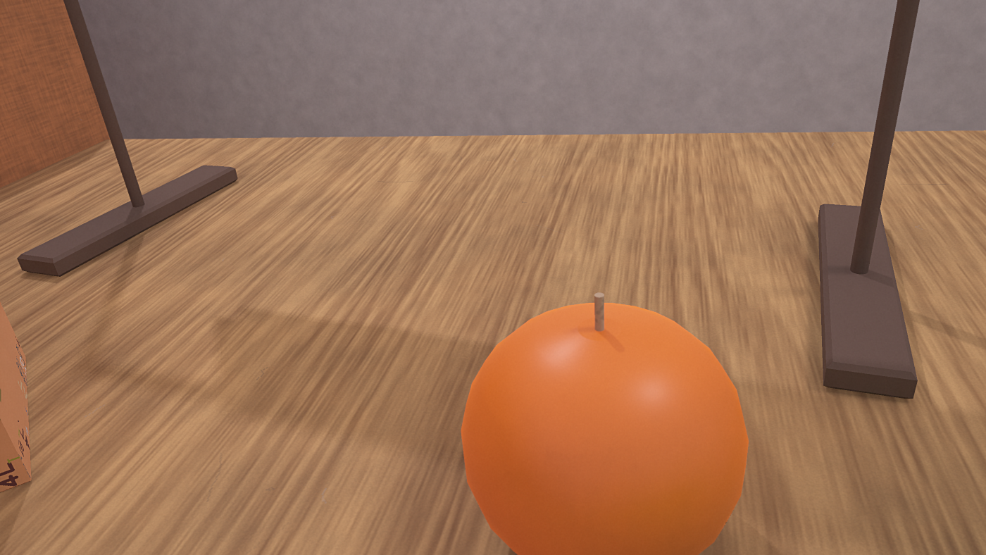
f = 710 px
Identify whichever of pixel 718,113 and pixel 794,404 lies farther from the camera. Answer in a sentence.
Comparing how far pixel 718,113 and pixel 794,404 are from the camera, the farther is pixel 718,113.
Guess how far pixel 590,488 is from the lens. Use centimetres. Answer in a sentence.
The estimated depth of pixel 590,488 from the camera is 16.6 cm.
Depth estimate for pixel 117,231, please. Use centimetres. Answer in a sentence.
From the lens, pixel 117,231 is about 44.7 cm away.
